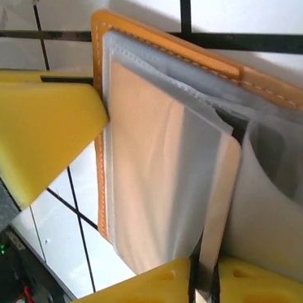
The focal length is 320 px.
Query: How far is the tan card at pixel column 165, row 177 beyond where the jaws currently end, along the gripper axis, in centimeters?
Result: about 1.2cm
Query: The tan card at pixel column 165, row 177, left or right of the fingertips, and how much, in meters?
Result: 0.011m left
